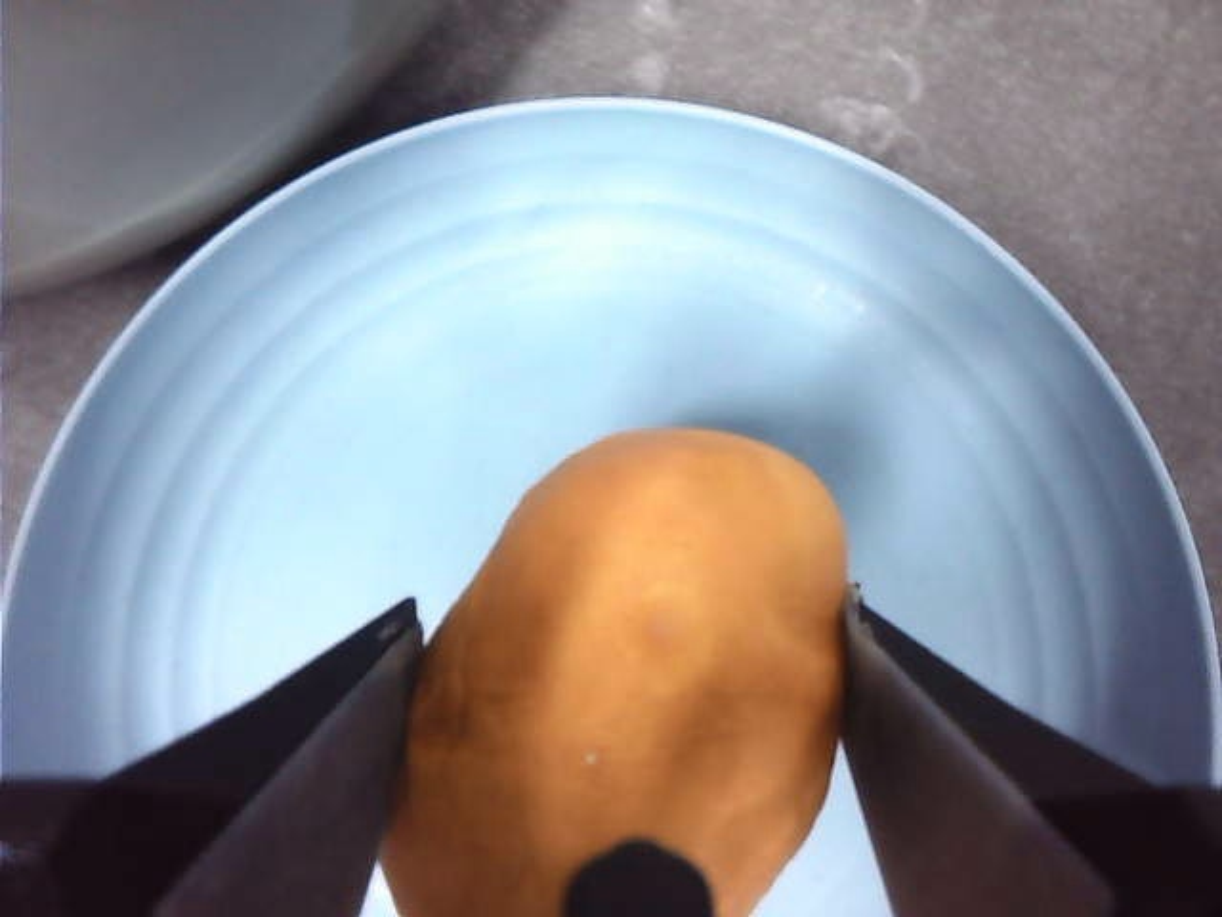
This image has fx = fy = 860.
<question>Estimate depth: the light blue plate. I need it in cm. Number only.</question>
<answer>17.2</answer>
